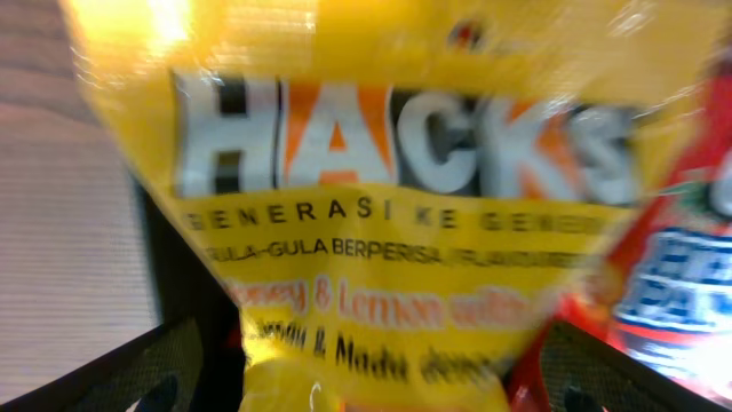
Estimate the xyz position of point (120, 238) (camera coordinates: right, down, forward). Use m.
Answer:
(-0.121, 0.015, 0.178)

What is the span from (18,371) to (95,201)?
0.118 metres

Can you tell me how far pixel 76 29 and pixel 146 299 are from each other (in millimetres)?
127

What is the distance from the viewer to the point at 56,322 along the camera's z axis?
0.635ft

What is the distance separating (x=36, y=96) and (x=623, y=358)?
0.723ft

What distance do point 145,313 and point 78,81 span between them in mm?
115

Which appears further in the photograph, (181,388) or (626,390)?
(181,388)

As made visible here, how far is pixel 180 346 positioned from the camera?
0.086m

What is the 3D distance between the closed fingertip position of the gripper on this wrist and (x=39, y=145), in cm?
17.0

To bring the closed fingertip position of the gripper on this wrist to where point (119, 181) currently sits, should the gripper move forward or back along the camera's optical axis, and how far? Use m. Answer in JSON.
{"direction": "forward", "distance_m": 0.073}

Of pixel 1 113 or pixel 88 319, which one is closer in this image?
pixel 1 113

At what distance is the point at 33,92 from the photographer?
0.154 m

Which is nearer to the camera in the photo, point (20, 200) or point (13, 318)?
point (20, 200)

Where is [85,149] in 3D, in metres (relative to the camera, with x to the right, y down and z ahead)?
(-0.126, -0.025, 0.163)

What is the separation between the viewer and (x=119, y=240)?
0.587 feet

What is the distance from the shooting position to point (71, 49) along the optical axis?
149 mm

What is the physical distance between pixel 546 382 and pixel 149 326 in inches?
7.63

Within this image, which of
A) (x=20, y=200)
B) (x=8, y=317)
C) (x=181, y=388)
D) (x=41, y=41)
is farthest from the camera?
(x=8, y=317)

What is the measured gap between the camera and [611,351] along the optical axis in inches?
2.91

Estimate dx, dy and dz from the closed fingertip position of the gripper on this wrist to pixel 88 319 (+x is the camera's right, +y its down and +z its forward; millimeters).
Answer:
(-147, 26, 99)

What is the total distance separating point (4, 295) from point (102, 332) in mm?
49

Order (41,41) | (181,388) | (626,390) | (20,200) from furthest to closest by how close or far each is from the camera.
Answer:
1. (20,200)
2. (41,41)
3. (181,388)
4. (626,390)

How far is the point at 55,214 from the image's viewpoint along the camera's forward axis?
17.3cm

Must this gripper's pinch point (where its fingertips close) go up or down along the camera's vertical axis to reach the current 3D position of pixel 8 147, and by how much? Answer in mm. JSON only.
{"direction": "up", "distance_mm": 60}

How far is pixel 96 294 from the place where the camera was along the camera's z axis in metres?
0.189

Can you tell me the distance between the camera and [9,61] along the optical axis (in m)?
0.150

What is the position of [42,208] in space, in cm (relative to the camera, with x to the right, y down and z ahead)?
(-15.3, 0.1, 17.2)
